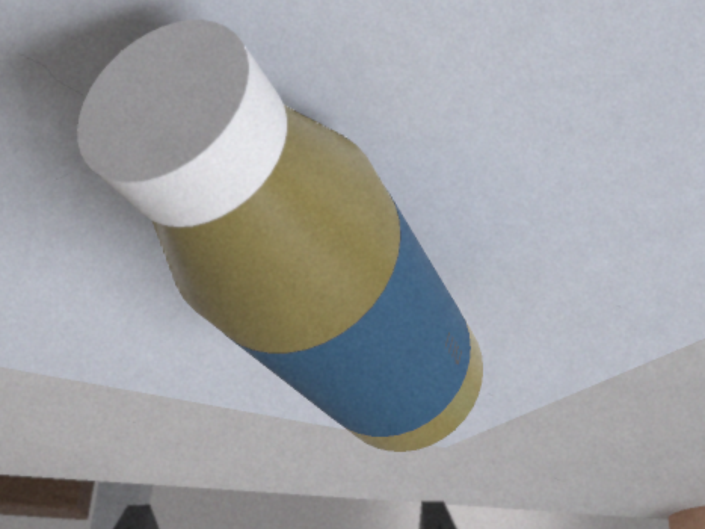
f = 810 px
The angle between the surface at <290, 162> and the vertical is 11 deg.
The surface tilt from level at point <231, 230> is 26 deg.
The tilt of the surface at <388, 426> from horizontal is 8 deg.
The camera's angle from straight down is 62 deg.
